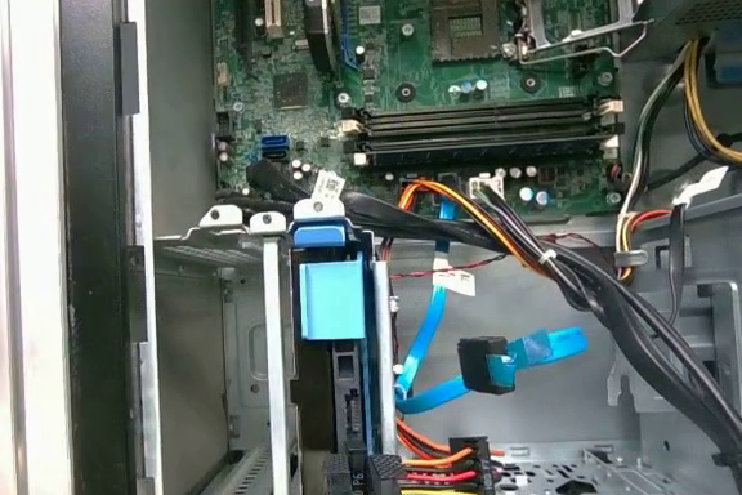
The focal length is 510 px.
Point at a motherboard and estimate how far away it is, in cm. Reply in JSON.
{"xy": [385, 76], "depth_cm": 31.6}
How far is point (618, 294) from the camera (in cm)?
22.6
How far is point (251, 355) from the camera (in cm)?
33.2
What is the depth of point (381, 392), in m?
0.18
